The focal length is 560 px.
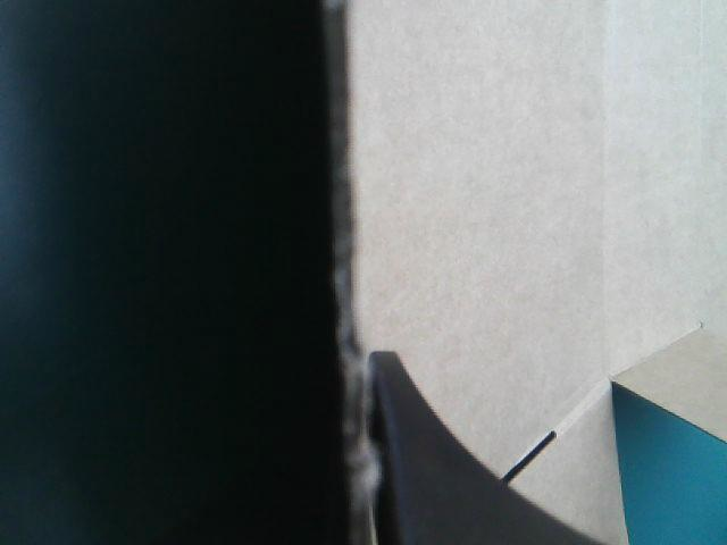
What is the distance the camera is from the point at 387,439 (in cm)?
8.4

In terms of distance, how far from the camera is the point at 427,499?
6.7 cm

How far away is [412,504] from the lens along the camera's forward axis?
0.066m

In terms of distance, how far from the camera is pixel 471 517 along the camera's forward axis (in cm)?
6.3

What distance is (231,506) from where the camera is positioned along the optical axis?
0.065m

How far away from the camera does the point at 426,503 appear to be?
66 millimetres

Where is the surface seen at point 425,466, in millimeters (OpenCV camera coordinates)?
(9, 30, 75)

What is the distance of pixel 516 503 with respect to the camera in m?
0.066

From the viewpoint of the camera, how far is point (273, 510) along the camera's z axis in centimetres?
6.5

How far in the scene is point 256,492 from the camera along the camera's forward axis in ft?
0.226

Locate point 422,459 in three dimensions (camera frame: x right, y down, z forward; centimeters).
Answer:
(0.9, 2.9, 7.6)
